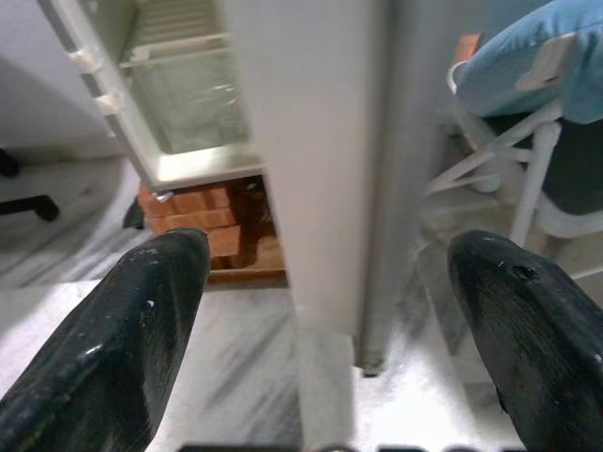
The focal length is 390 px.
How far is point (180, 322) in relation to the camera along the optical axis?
0.081 meters

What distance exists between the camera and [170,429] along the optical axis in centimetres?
74.7

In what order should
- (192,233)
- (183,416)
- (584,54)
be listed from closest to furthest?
(192,233), (584,54), (183,416)

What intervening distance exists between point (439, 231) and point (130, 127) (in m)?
0.725

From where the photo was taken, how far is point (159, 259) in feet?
0.241

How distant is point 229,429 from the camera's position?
2.427 ft

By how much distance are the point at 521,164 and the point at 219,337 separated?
67.5cm

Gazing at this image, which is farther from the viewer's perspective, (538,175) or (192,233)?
(538,175)

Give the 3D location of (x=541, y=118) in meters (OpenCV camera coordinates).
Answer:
(0.278, -0.129, 0.446)

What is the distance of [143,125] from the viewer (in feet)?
2.492

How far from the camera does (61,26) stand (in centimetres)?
55.0

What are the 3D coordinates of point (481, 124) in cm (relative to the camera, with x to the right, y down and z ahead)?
(27.3, -15.8, 58.4)

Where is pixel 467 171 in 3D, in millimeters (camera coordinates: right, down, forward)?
(278, -95, 649)

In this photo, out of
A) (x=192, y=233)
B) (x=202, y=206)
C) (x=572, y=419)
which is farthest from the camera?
(x=202, y=206)

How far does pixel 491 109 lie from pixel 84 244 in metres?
1.010

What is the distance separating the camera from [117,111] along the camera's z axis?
663 mm

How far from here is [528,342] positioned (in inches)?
2.64

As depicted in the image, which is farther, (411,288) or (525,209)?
(411,288)

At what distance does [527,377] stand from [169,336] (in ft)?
0.217

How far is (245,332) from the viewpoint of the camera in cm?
85.2

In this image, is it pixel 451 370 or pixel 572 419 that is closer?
pixel 572 419

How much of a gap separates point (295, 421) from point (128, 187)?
0.819 metres

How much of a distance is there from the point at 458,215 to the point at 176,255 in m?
0.980
